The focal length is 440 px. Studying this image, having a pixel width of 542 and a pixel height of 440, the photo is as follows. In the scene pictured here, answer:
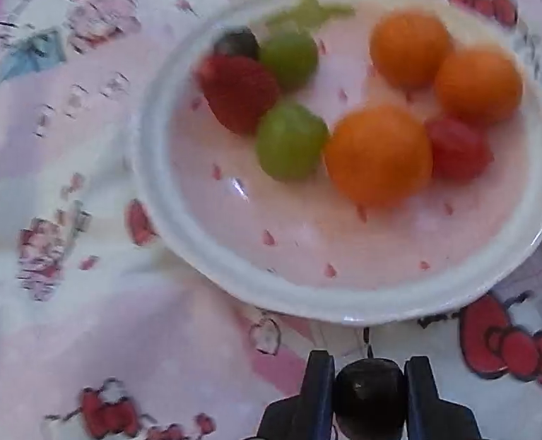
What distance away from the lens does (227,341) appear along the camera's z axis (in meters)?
0.159

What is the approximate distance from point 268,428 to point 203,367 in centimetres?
7.3

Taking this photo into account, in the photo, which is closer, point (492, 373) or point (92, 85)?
point (492, 373)

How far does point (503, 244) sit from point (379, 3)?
158 mm

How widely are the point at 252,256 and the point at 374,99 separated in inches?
4.24

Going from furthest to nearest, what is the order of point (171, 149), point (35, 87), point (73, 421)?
1. point (35, 87)
2. point (171, 149)
3. point (73, 421)

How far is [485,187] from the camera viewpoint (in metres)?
0.183

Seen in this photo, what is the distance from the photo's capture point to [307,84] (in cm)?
22.2

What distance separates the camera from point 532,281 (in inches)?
6.31

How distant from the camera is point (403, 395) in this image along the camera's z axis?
10.2cm

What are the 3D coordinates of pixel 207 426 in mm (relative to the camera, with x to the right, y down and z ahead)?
(-26, 75, 147)

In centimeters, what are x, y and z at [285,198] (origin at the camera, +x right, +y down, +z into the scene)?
(0.6, -1.0, 19.3)

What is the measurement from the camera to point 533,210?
0.516 feet

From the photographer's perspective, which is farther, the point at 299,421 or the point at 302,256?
the point at 302,256

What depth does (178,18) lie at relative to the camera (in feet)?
0.752

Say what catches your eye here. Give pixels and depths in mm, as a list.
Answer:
- red tomato (459, 148): 177 mm
- white plate (222, 255): 163 mm
- dark grape (236, 44): 209 mm

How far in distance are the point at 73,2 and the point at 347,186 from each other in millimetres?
236

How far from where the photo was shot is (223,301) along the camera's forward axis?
16.3 cm
